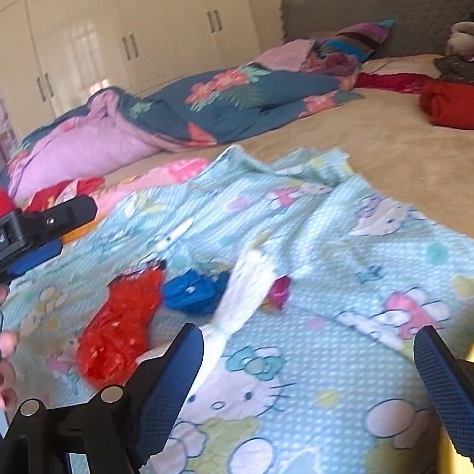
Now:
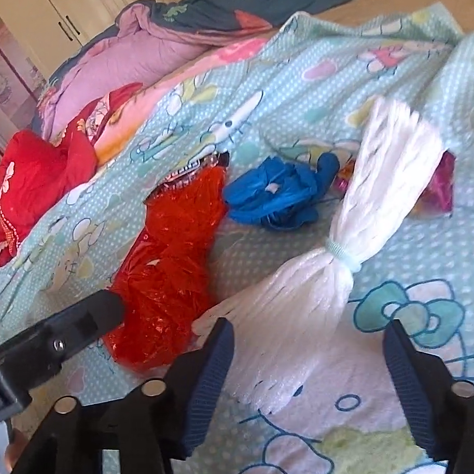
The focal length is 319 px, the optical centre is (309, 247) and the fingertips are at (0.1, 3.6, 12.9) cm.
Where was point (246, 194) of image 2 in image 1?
[174, 291]
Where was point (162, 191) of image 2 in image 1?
[119, 280]
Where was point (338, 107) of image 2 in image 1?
[243, 236]
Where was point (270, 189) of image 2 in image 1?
[189, 290]
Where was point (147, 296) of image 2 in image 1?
[111, 342]
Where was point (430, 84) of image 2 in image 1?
[303, 224]
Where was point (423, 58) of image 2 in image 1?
[309, 200]
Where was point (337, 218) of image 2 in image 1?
[217, 309]
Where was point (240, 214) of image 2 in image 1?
[170, 303]
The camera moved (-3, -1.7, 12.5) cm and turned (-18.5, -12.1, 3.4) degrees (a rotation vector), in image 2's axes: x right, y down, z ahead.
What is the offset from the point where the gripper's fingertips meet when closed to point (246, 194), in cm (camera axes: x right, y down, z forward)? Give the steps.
In image 1: (174, 291)
Lens distortion: too large to triangulate
Depth ≈ 19.2 cm
Right of the camera ≈ -3.9 cm
Down from the camera ≈ -3.3 cm
Offset = (right, down, depth) - fingertips = (-3.9, -3.3, 19.2) - (0.1, 3.6, 12.9) = (-4.0, -6.9, 6.3) cm
Between the fingers? no
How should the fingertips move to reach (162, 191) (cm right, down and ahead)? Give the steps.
In image 1: (119, 280)
Lens distortion: too large to triangulate
Depth ≈ 23.0 cm
Right of the camera ≈ -11.6 cm
Down from the camera ≈ -4.4 cm
Offset = (right, down, depth) - fingertips = (-11.6, -4.4, 23.0) - (0.1, 3.6, 12.9) = (-11.7, -8.0, 10.1) cm
Between the fingers? no
